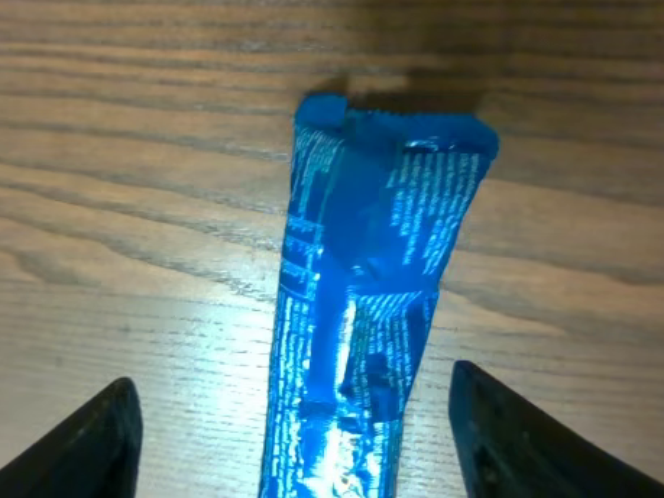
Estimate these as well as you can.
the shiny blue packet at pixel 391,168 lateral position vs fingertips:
2.7 cm to the right
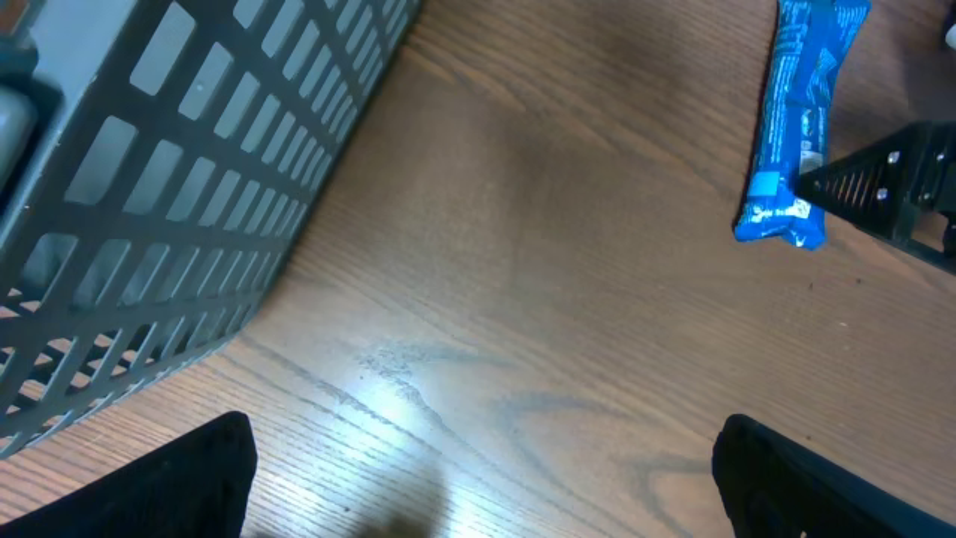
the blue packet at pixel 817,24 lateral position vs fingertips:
24.8 cm to the right
